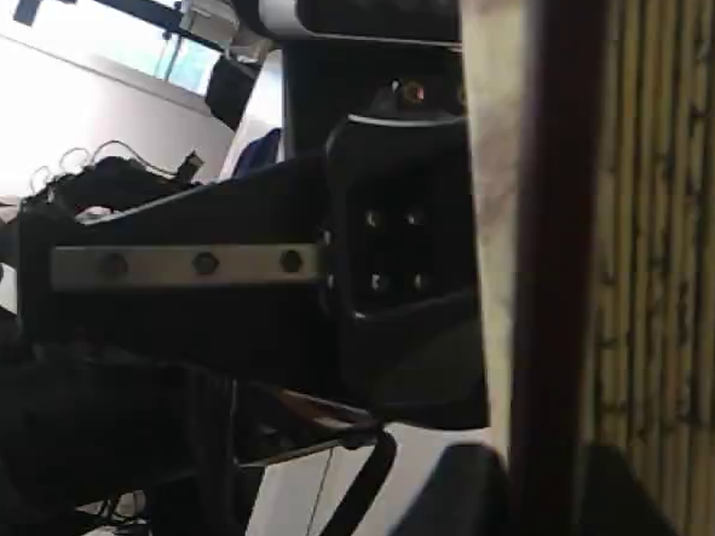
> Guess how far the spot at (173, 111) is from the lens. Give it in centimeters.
409.8 centimetres
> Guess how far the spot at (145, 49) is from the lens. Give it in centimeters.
417.2 centimetres
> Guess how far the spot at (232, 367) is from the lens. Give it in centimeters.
23.9 centimetres
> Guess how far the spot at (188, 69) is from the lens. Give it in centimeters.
418.8 centimetres
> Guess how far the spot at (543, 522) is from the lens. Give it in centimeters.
9.6 centimetres
